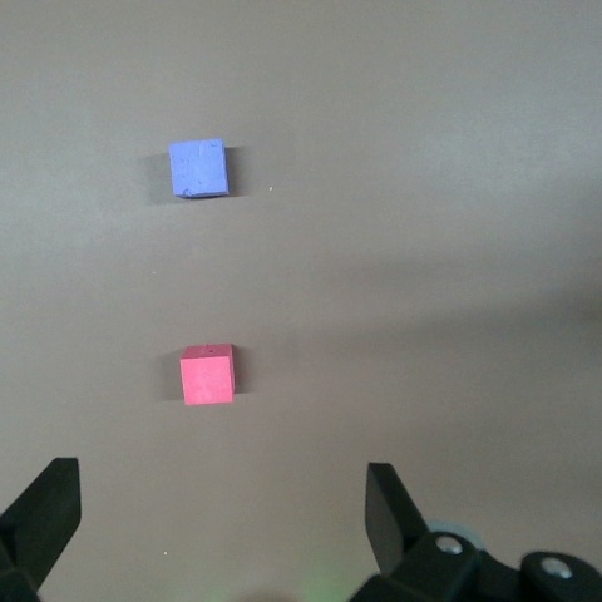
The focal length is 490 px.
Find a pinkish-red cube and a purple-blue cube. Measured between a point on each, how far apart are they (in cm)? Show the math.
Pinkish-red cube: pixel (207, 376), depth ~ 59.2 cm
Purple-blue cube: pixel (197, 169), depth ~ 55.1 cm
Offset across the image ~ 24.1 cm
Depth offset = 59.2 - 55.1 = 4.1 cm
Total distance = sqrt(offset across the image**2 + depth offset**2) = sqrt(24.1**2 + 4.1**2) = 24.4 cm
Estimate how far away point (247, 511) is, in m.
0.685
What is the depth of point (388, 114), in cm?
59.6
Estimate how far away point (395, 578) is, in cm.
9.1
